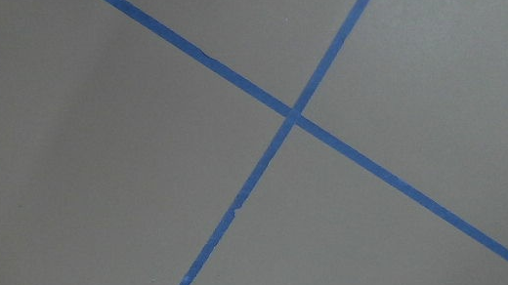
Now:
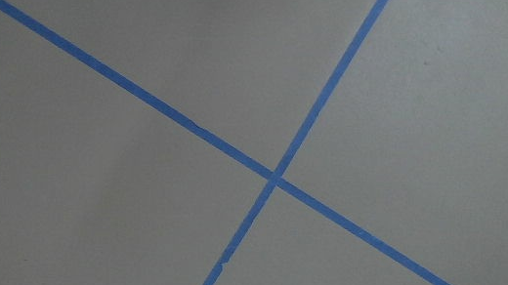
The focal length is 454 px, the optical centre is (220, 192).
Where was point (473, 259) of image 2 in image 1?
[502, 202]
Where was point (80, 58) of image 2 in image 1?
out of view
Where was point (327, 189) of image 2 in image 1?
[350, 127]
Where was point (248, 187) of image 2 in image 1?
[264, 125]
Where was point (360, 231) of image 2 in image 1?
[384, 173]
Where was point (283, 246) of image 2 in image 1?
[301, 190]
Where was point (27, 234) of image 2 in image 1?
[22, 179]
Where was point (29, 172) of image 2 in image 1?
[20, 109]
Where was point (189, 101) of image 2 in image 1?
[197, 27]
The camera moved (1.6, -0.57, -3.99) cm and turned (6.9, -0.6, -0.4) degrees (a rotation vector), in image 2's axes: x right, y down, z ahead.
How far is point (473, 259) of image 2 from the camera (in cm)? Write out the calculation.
In image 1: (502, 202)
Lens distortion: small
Without the rotation = (502, 202) rotated by (-6.9, 0.6, 0.4) degrees = (511, 259)
Disparity in x = 511 - 473 = 38 px
Pixels from centre = 511 - 220 = 291 px
Depth = (focal length × move right - pixels from centre × move ahead) / disparity = (454 × 1.6 - 291 × (-3.99)) / 38 = (726.4 - (-1161.09)) / 38 = 1887.49 / 38 = 49.7 cm
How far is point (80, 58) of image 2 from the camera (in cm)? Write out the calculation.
In image 1: out of view, so can't triangulate
Depth ≈ 44.4 cm
